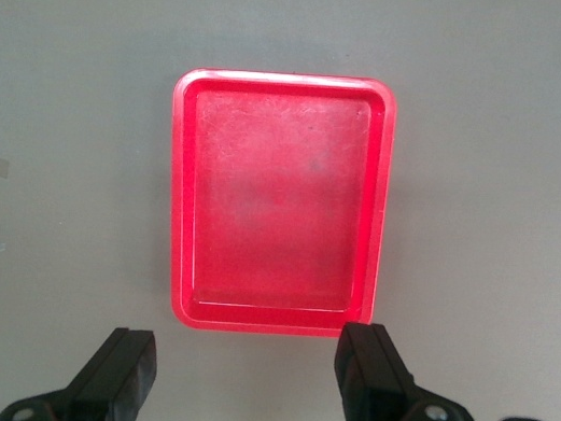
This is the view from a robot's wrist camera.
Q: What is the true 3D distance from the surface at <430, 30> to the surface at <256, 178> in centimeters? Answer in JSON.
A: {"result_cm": 27.7}
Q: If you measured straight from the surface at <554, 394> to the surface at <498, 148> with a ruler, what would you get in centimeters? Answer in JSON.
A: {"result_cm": 37.5}
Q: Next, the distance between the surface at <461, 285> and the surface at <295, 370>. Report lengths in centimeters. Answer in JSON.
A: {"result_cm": 26.0}
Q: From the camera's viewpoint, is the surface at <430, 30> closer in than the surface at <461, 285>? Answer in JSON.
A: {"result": true}
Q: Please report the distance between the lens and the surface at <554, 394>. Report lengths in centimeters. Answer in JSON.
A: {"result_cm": 60.7}
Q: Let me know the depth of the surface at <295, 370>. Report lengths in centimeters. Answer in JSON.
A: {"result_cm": 60.2}
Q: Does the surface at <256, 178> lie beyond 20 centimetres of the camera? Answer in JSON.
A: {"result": true}
